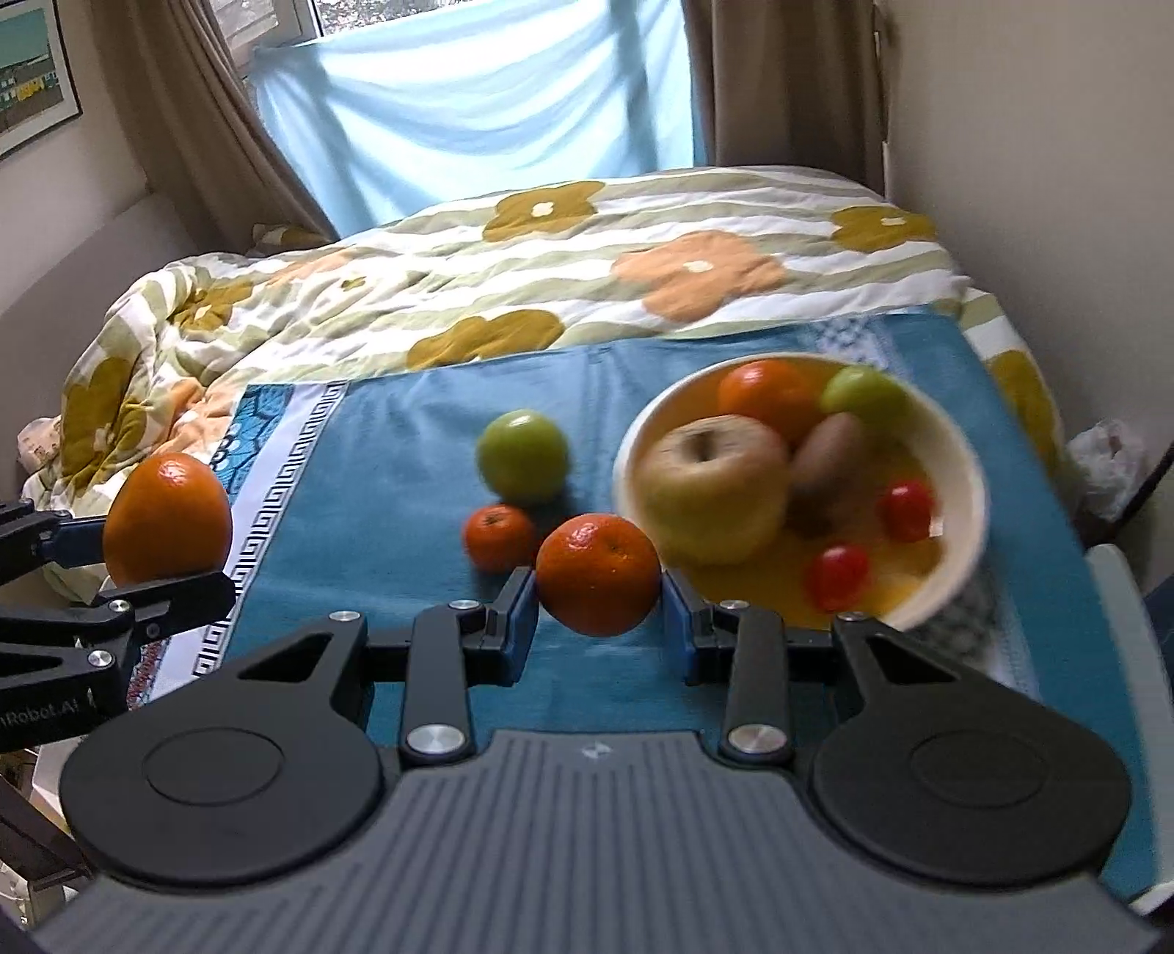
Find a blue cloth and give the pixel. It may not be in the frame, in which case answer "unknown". 382,470
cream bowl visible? yes
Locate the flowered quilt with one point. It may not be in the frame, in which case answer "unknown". 514,279
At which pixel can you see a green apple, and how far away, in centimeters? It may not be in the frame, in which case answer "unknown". 523,456, 31 centimetres
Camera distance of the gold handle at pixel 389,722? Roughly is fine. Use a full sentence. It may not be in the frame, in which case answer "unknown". unknown
